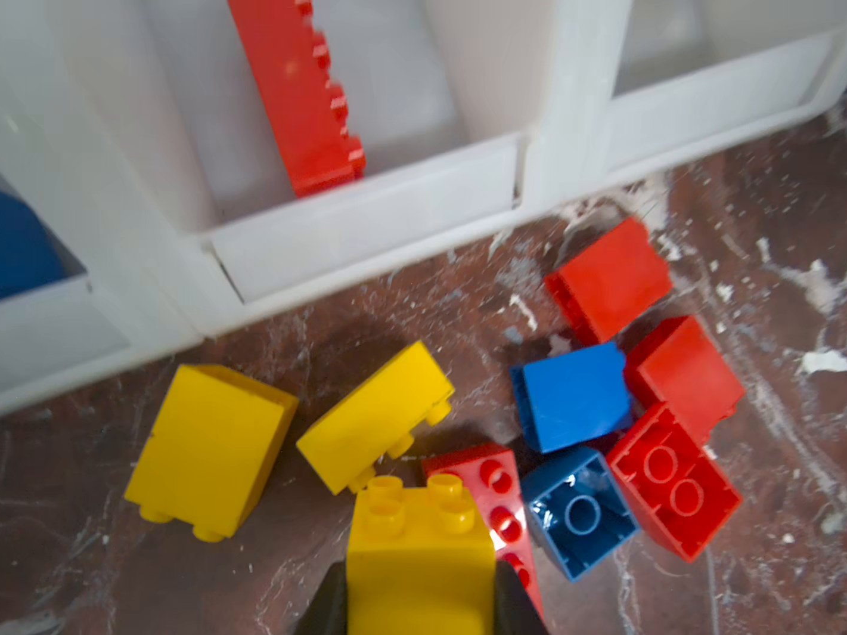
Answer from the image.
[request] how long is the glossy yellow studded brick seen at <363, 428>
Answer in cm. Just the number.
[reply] 4.8
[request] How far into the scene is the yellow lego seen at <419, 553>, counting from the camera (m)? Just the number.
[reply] 0.084
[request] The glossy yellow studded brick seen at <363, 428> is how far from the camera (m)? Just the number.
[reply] 0.125
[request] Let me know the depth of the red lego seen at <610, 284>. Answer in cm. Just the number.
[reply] 15.6
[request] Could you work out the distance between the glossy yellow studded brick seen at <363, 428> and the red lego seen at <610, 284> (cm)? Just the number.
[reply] 10.7
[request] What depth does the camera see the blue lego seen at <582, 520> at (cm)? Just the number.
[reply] 15.0
